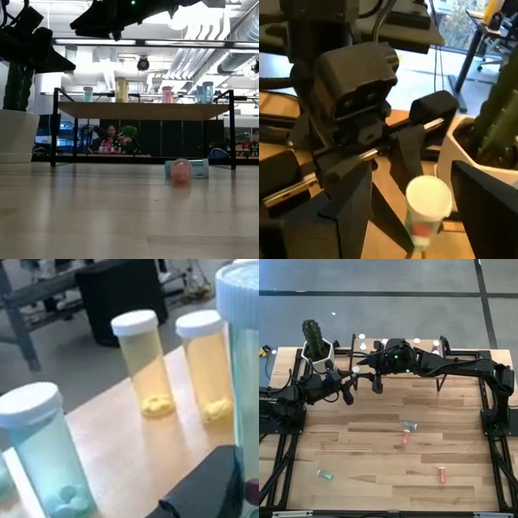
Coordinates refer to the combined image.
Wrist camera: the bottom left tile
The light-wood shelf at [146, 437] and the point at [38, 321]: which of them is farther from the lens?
point at [38, 321]

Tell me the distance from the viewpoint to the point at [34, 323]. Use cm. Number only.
380

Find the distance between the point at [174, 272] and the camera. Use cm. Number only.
435

